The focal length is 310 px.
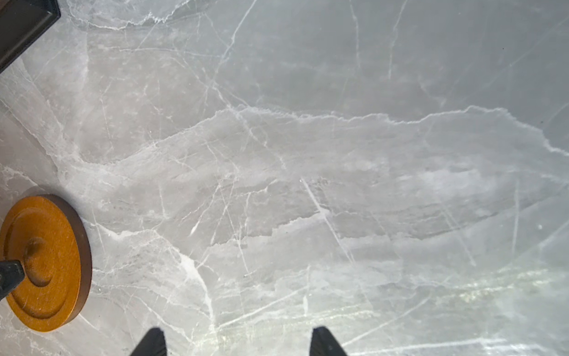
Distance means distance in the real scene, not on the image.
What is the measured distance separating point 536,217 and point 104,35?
0.960 feet

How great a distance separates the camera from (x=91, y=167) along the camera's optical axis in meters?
0.232

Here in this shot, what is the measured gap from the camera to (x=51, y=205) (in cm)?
23.1

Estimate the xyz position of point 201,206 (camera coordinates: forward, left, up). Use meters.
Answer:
(0.208, 0.059, -0.018)

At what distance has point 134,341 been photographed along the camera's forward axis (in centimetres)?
22.7

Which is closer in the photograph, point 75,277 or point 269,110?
point 269,110

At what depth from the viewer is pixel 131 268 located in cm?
22.5

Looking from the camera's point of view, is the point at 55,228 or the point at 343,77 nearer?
the point at 343,77

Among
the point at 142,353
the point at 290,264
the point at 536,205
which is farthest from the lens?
the point at 290,264

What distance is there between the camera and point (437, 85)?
0.560ft

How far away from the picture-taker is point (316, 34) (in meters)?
0.184

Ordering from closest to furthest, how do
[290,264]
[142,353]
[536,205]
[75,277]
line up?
[142,353] → [536,205] → [290,264] → [75,277]

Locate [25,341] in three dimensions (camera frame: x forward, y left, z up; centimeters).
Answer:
(26.1, 24.3, -14.4)

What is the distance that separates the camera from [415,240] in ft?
0.579

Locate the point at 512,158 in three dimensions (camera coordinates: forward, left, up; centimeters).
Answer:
(16.5, -10.5, 0.9)

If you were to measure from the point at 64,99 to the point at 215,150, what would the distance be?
6.04 inches

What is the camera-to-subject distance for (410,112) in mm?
174

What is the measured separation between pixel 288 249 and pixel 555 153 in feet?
0.439

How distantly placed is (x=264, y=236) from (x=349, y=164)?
0.218ft

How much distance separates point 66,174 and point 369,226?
0.241 m

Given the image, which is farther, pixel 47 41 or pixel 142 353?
pixel 47 41

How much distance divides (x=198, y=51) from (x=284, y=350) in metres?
0.191

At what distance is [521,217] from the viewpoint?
0.541 feet
